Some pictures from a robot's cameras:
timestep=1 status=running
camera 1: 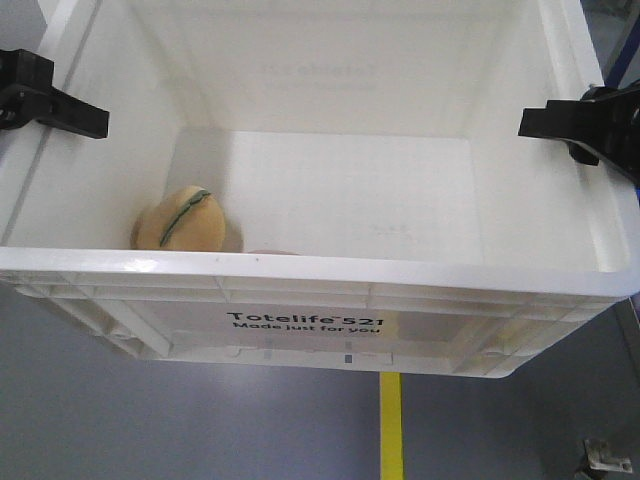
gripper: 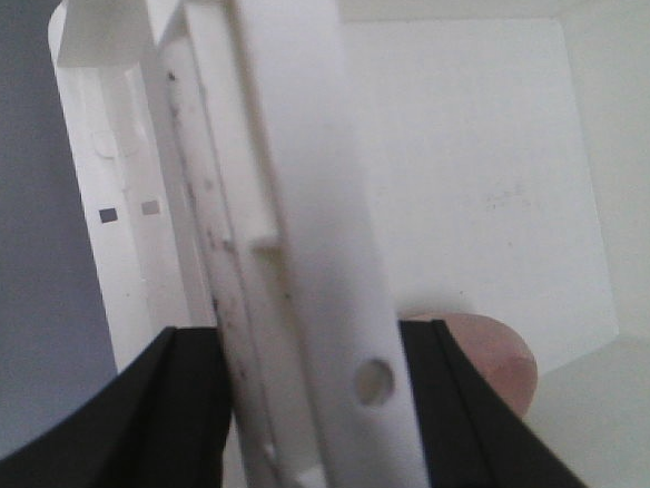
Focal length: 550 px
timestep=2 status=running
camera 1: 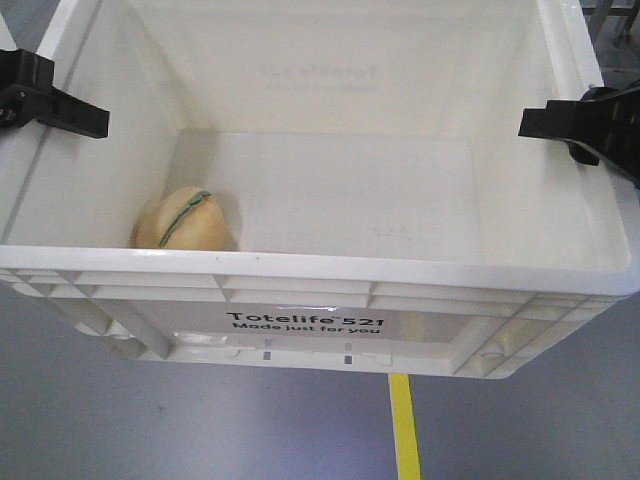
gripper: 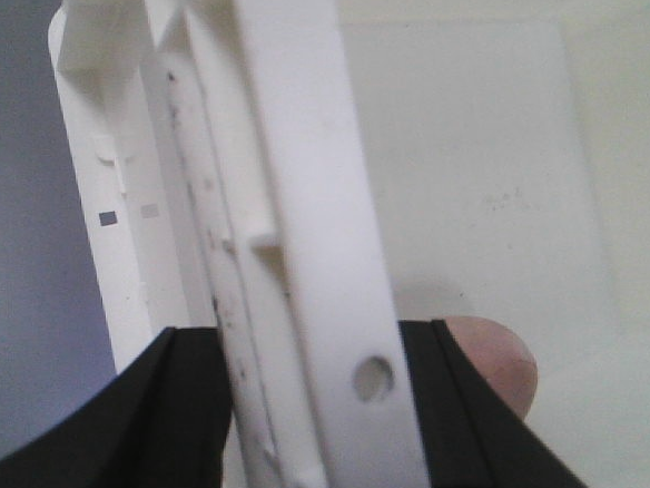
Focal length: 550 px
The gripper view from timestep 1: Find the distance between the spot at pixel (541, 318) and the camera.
Approximately 395 mm
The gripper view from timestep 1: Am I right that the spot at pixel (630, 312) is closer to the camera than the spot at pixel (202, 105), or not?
No
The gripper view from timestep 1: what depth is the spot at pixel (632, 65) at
Approximately 380 mm
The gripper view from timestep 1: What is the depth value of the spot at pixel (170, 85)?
Approximately 94 mm
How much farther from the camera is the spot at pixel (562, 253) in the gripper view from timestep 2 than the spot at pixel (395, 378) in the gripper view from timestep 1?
335 mm
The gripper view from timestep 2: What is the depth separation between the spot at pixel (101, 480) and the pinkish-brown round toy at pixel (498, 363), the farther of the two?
Approximately 217 mm
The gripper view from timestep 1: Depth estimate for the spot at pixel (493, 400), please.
Approximately 82 mm
